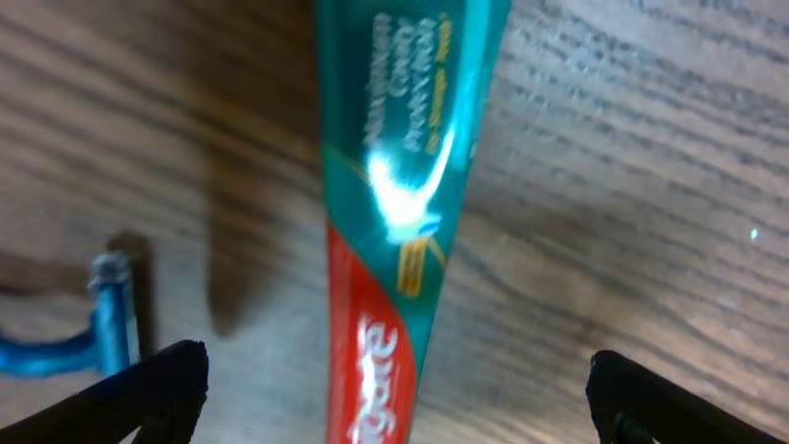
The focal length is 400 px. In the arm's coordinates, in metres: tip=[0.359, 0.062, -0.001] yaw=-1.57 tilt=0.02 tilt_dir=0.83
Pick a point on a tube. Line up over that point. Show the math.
Tube: at (401, 222)
Spot straight below the gripper: (391, 364)
Offset right in the image ≈ 0.002 m
Offset up in the image ≈ 0.041 m
Image right, in the arm's axes = (cos(yaw), sin(yaw)) = (cos(-1.57), sin(-1.57)) = (0.001, -1.000)
Image up, in the arm's axes = (-sin(yaw), cos(yaw)) = (1.000, 0.001)
Move = offset right × image right + offset up × image up = 0.002 × (0.001, -1.000) + 0.041 × (1.000, 0.001) = (0.041, -0.002) m
New position = tip + move = (0.359, 0.062) + (0.041, -0.002) = (0.400, 0.060) m
Length of the move = √(0.041² + (-0.002)²) = 0.041 m
Lined up already (within 0.02 m)? 0.041 ≥ 0.02, so no
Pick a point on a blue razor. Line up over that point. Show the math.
Blue razor: at (69, 344)
Spot straight below the gripper: (391, 364)
Offset right in the image ≈ -0.074 m
Offset up in the image ≈ 0.007 m
Image right, in the arm's axes = (cos(yaw), sin(yaw)) = (cos(-1.57), sin(-1.57)) = (0.001, -1.000)
Image up, in the arm's axes = (-sin(yaw), cos(yaw)) = (1.000, 0.001)
Move = offset right × image right + offset up × image up = -0.074 × (0.001, -1.000) + 0.007 × (1.000, 0.001) = (0.007, 0.074) m
New position = tip + move = (0.359, 0.062) + (0.007, 0.074) = (0.366, 0.136) m
Length of the move = √(0.007² + 0.074²) = 0.074 m
Lined up already (within 0.02 m)? 0.074 ≥ 0.02, so no
